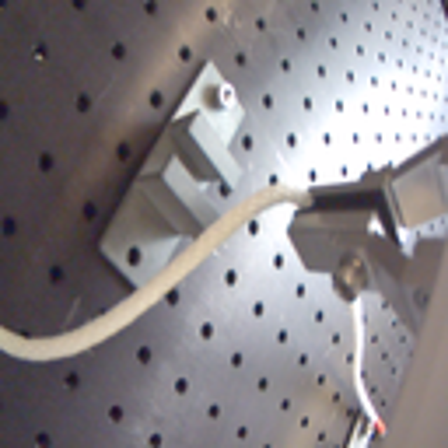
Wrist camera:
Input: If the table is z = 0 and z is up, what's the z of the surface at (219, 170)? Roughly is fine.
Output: Its height is 27 mm.
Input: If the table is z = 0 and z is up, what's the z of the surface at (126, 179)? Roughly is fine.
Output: It's 0 mm up.
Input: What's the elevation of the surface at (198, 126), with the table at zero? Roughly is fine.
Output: Its height is 28 mm.
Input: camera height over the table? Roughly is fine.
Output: The camera is at 151 mm.
